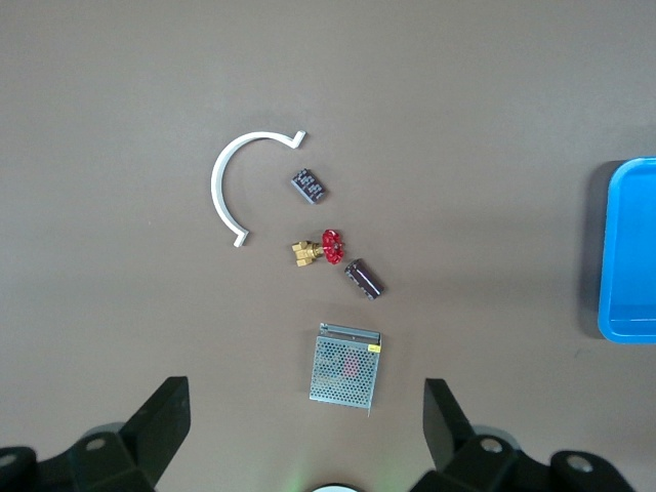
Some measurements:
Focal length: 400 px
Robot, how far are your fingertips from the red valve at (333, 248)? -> Approximately 41.6cm
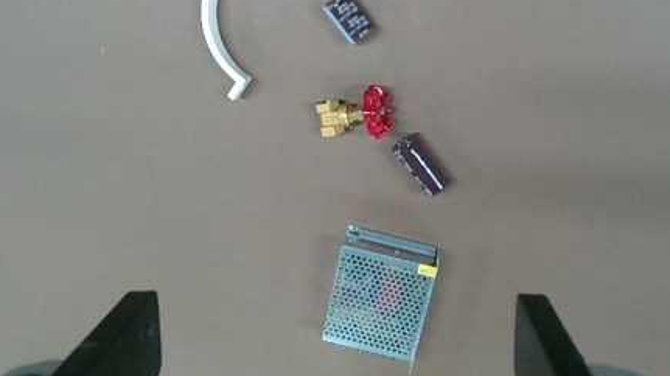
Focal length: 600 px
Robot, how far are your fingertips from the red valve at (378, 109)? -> Approximately 41.5cm
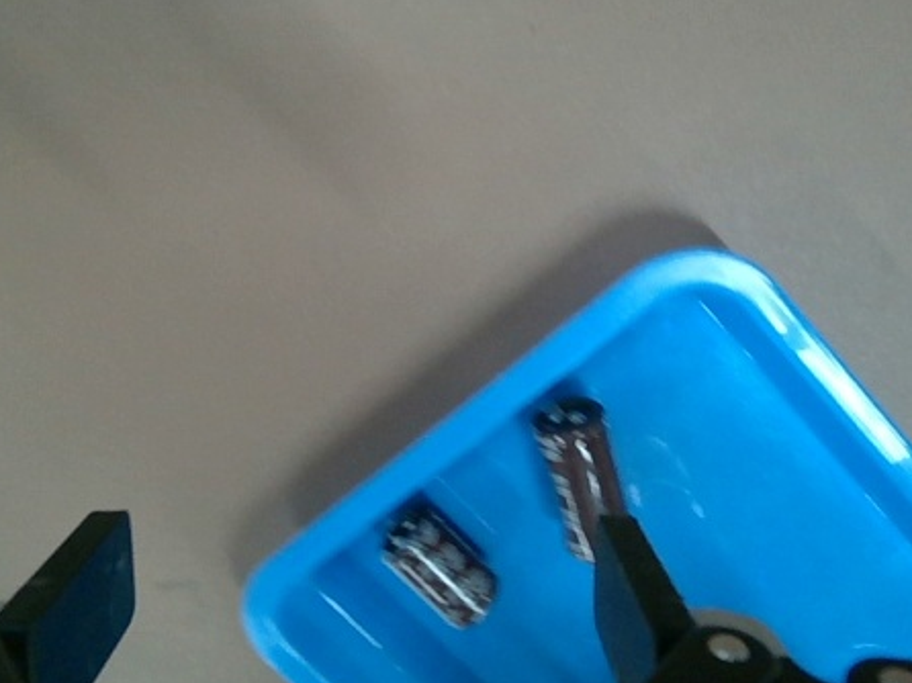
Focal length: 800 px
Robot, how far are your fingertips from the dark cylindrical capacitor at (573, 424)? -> Approximately 16.2cm
